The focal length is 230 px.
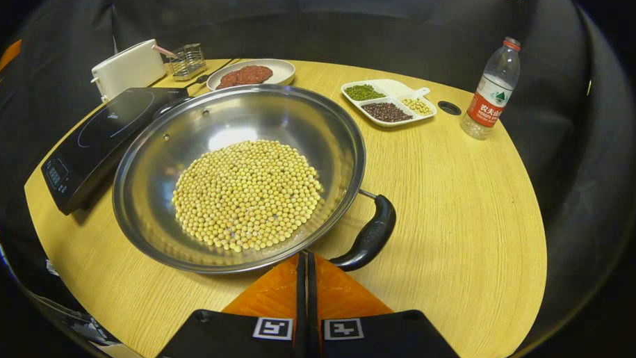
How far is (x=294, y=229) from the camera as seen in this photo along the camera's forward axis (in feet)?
0.709

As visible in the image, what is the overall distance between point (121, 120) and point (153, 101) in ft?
0.257

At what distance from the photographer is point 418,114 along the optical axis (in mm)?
351

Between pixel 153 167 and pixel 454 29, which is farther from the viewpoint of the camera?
pixel 454 29

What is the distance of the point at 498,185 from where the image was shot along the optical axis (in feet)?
0.868

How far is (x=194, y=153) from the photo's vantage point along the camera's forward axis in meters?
0.277

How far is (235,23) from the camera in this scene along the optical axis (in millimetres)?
523

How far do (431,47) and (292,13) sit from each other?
1.325 ft

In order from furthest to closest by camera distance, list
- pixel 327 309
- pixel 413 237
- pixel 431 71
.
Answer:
pixel 431 71 → pixel 413 237 → pixel 327 309

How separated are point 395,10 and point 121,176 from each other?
67.8 cm

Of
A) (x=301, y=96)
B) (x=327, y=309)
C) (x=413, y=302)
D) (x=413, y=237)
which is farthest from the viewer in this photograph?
(x=301, y=96)

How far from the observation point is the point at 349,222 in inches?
9.22

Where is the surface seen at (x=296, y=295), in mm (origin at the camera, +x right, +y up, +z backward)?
(-10, -66, -96)

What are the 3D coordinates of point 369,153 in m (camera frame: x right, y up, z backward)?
(0.073, 0.041, -0.309)

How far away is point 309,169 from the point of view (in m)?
0.265

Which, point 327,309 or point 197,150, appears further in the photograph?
point 197,150

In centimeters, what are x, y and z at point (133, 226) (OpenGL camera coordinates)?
(-17.3, -5.6, -15.4)

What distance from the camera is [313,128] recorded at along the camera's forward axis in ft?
0.902

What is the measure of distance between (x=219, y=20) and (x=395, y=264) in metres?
0.876

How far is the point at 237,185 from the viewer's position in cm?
25.0

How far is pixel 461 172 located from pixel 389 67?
1.363 ft

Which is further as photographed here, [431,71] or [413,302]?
[431,71]

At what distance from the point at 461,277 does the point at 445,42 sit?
1.950 feet
